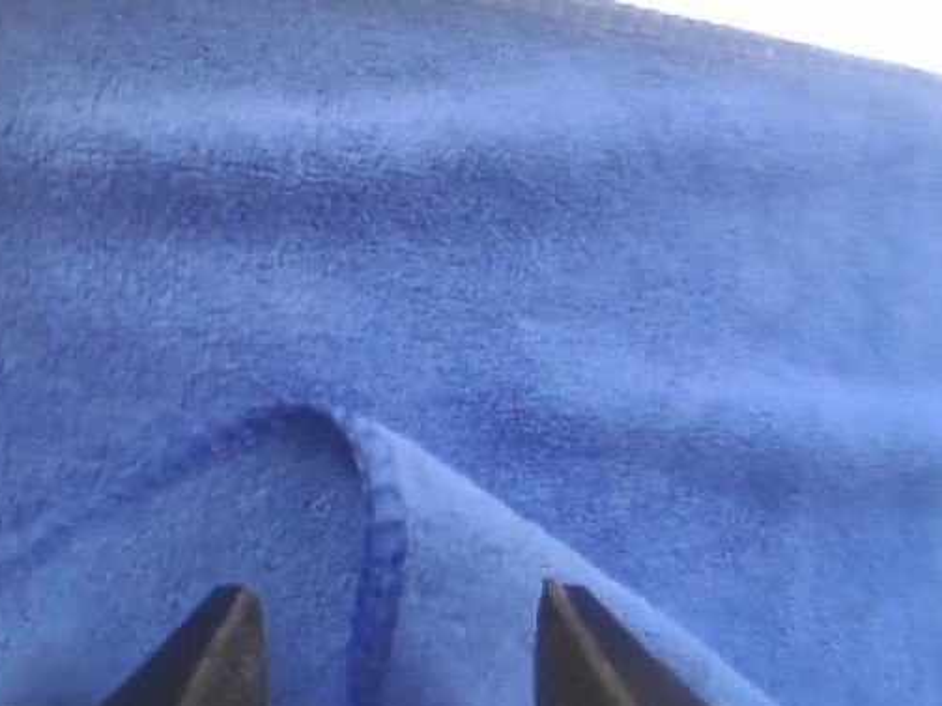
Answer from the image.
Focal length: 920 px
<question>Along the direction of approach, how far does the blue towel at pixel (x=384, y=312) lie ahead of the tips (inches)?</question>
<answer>Approximately 2.0 inches.</answer>
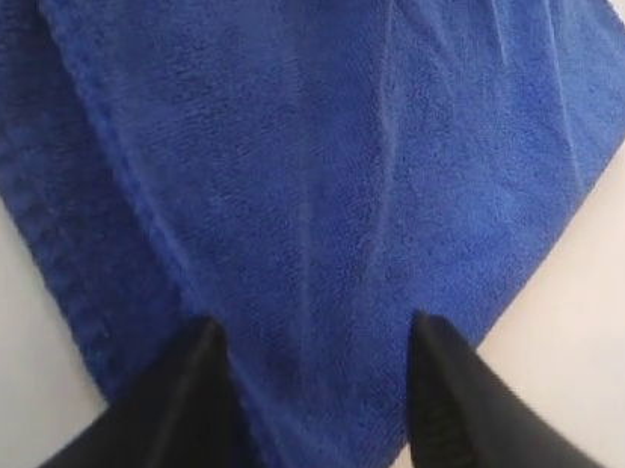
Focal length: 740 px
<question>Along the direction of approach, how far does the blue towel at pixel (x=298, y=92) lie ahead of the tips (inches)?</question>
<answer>Approximately 2.6 inches.</answer>
